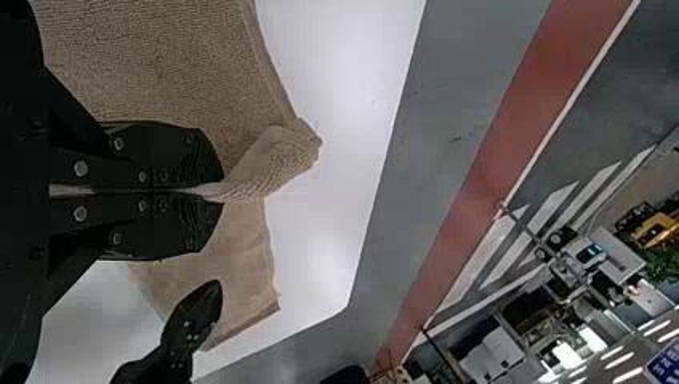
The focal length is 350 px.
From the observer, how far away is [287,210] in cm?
50.8

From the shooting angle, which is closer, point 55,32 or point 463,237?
point 55,32

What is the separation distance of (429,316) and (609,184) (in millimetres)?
3397

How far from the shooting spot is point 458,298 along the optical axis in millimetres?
5214

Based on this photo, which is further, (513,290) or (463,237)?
(513,290)

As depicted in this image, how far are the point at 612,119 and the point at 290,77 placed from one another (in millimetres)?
4107

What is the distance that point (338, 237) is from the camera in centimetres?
62.9

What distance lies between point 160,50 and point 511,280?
282.27 inches

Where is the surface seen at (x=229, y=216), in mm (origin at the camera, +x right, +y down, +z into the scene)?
(-141, 34, 446)

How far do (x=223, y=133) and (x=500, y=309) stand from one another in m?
9.176

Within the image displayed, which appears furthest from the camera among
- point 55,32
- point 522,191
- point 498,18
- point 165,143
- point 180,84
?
point 522,191

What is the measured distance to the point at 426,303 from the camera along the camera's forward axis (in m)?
4.543

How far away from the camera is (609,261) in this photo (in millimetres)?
6231

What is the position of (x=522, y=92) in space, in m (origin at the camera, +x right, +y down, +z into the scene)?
(1.165, -0.628, 2.191)

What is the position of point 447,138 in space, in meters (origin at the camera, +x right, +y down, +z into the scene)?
(0.658, -0.319, 2.112)

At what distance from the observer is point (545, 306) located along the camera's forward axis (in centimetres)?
825.7

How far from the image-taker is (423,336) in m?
5.827

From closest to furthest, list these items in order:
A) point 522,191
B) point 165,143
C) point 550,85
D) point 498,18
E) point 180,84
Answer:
point 165,143
point 180,84
point 498,18
point 550,85
point 522,191

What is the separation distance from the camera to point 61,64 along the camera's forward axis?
0.857 feet

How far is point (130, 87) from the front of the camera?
0.294 metres

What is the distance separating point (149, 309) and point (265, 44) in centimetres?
41.2

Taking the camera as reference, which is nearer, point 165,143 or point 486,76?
point 165,143

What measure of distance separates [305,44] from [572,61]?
255.7cm
